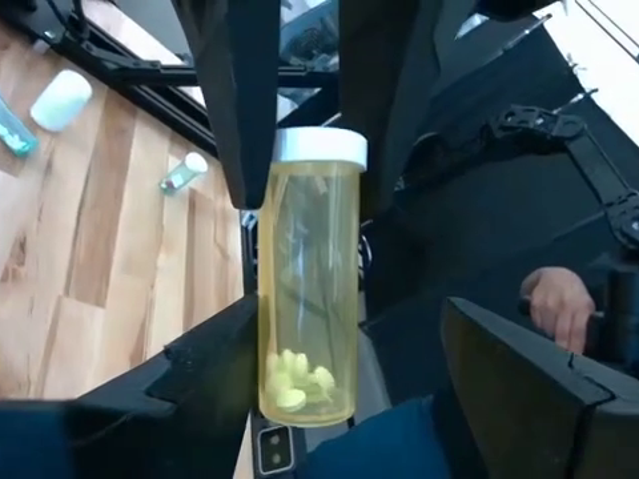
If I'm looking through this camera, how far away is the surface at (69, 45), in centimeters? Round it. 50 centimeters
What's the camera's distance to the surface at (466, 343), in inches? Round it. 4 inches
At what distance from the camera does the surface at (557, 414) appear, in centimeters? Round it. 6 centimeters
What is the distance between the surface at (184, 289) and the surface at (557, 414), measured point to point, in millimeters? 469 millimeters
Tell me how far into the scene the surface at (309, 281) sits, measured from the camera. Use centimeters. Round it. 10 centimeters
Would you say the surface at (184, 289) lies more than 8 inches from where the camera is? yes
